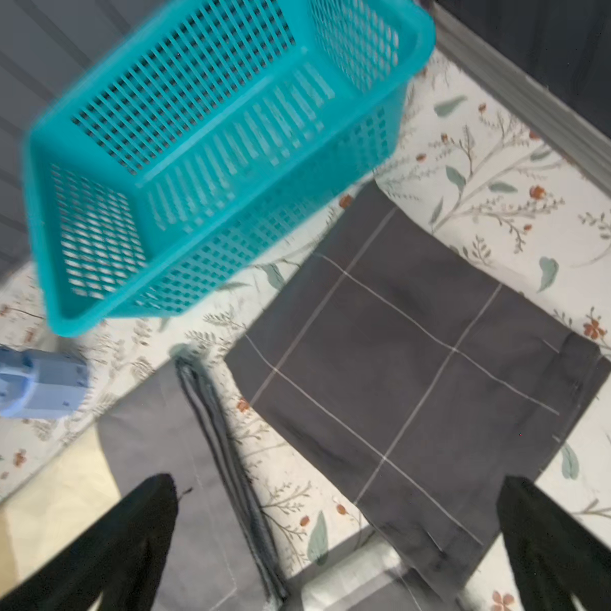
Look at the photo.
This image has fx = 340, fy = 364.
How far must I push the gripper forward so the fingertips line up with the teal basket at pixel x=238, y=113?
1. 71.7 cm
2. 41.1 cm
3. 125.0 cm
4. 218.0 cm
2
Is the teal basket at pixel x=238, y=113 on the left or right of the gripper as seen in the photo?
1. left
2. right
1
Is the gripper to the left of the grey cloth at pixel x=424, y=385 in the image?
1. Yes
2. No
1
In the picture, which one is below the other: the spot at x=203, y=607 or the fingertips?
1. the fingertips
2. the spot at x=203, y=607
2
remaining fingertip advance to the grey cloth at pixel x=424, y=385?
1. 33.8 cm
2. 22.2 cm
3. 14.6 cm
3
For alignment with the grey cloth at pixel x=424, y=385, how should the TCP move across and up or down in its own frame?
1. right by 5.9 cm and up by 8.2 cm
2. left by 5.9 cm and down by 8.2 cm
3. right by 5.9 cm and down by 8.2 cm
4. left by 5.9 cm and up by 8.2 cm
3
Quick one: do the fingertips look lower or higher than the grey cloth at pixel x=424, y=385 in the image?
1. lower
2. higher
1
